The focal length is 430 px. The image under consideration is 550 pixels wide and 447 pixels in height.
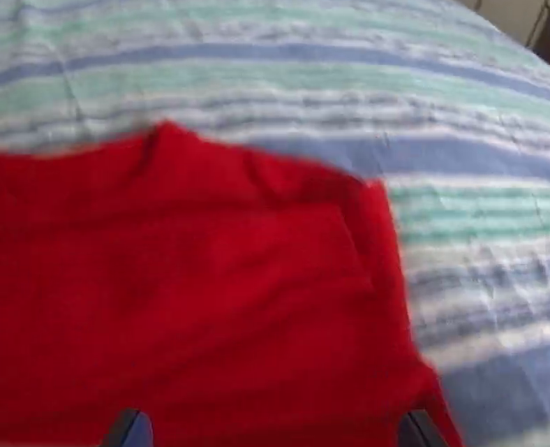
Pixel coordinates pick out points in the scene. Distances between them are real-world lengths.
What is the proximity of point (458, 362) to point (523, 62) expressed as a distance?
0.726 meters

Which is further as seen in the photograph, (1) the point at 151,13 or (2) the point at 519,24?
(2) the point at 519,24

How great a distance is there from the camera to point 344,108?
15.60 inches

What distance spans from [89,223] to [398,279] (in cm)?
19.6

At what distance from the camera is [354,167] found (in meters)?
0.333

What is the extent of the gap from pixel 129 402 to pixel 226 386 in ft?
0.154

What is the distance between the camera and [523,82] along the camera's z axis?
23.63 inches

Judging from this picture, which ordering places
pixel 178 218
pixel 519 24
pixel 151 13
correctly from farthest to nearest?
pixel 519 24, pixel 151 13, pixel 178 218

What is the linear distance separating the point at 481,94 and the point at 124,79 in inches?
16.62

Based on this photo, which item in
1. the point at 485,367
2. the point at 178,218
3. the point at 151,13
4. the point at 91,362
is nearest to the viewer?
the point at 91,362

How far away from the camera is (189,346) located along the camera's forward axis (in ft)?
0.677

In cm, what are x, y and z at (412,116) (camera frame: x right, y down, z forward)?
(13.4, -11.0, 40.8)

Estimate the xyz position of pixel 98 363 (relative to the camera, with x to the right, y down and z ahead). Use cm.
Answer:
(-8.7, 6.6, 19.2)

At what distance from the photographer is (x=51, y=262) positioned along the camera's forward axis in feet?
0.761

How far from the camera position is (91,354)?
0.638 feet

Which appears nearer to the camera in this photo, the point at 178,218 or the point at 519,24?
the point at 178,218

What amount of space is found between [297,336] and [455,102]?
14.56 inches

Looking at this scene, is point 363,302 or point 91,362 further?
point 363,302

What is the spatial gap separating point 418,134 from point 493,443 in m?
0.280

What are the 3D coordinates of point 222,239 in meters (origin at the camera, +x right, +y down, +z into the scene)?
(-0.031, 0.010, 0.259)

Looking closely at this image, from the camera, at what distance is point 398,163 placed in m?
0.347

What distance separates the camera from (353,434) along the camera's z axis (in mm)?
182

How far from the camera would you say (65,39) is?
1.563ft
